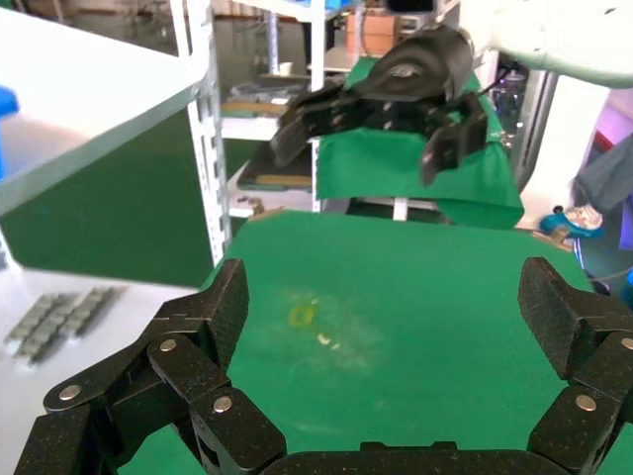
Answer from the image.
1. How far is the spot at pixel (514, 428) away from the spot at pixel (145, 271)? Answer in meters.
About 1.77 meters
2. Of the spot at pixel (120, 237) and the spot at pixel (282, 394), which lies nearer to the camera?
The spot at pixel (282, 394)
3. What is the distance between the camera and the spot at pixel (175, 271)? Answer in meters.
About 1.93 meters
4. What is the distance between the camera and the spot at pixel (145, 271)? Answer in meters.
About 1.93 meters
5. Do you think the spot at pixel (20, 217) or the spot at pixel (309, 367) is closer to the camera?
The spot at pixel (309, 367)
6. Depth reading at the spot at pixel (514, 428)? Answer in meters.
About 0.45 meters
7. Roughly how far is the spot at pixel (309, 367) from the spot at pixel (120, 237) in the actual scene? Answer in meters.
About 1.88 meters
